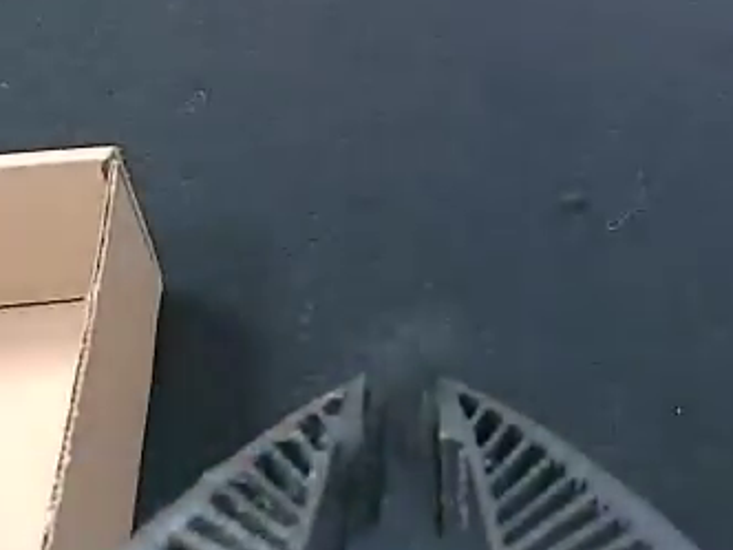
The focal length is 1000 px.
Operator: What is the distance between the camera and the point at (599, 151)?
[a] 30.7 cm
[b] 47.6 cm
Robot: a
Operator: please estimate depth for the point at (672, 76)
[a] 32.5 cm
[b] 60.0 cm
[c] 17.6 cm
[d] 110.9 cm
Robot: a
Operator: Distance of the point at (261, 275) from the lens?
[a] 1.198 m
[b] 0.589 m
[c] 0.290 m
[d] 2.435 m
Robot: c
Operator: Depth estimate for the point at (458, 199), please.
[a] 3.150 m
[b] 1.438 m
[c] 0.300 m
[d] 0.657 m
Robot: c
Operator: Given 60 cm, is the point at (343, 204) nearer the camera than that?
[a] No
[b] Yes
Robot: b
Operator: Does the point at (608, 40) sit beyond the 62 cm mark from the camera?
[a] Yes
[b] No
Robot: b
